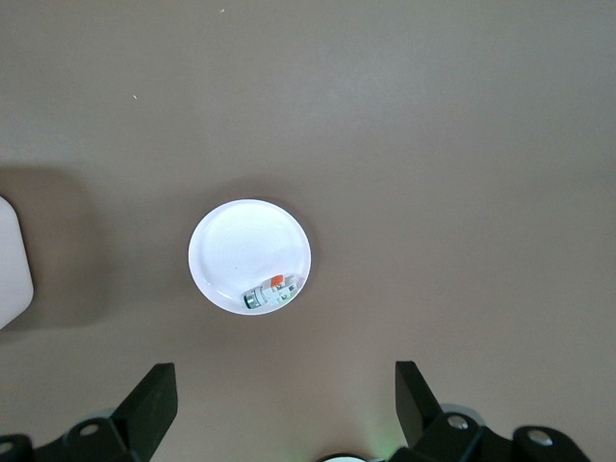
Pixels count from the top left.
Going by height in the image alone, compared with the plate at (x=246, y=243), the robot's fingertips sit lower.
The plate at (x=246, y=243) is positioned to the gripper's left.
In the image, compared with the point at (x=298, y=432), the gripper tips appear higher.
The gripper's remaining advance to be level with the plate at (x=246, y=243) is 16.2 inches.
